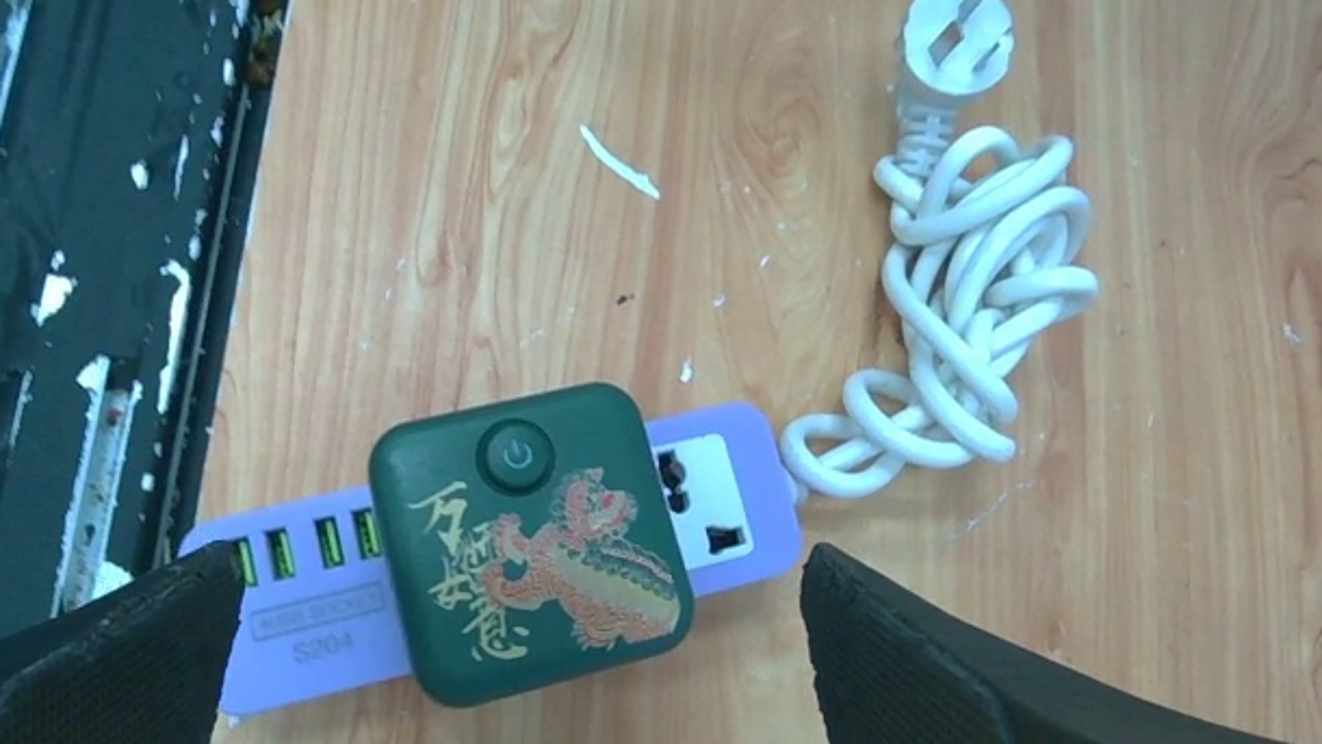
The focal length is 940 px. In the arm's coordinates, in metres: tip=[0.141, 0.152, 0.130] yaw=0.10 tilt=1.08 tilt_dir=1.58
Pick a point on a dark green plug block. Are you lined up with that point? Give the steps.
Dark green plug block: pixel (540, 580)
Going straight down, the gripper lands at: (496, 577)
Gap right in the image ~ 0.008 m
Gap up in the image ~ -0.001 m
Image right, in the arm's axes = (cos(yaw), sin(yaw)) = (cos(0.10), sin(0.10)) = (0.995, 0.100)
Image up, in the arm's axes = (-sin(yaw), cos(yaw)) = (-0.100, 0.995)
Move = gap right * image right + gap up * image up = 0.008 * (0.995, 0.100) + (-0.001) * (-0.100, 0.995) = (0.008, 0.000) m
Target = tip + move = (0.141, 0.152) + (0.008, 0.000) = (0.149, 0.152) m
Distance to move = sqrt(0.008**2 + 0.000**2) = 0.008 m
Lined up (within 0.02 m)? 0.008 < 0.02, so yes
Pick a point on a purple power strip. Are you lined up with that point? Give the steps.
Purple power strip: pixel (317, 645)
Going straight down, the gripper lands at: (496, 577)
Gap right in the image ~ -0.037 m
Gap up in the image ~ -0.013 m
Image right, in the arm's axes = (cos(yaw), sin(yaw)) = (cos(0.10), sin(0.10)) = (0.995, 0.100)
Image up, in the arm's axes = (-sin(yaw), cos(yaw)) = (-0.100, 0.995)
Move = gap right * image right + gap up * image up = -0.037 * (0.995, 0.100) + (-0.013) * (-0.100, 0.995) = (-0.036, -0.017) m
Target = tip + move = (0.141, 0.152) + (-0.036, -0.017) = (0.105, 0.135) m
Distance to move = sqrt((-0.036)**2 + (-0.017)**2) = 0.040 m
Lined up (within 0.02 m)? 0.040 >= 0.02, so no
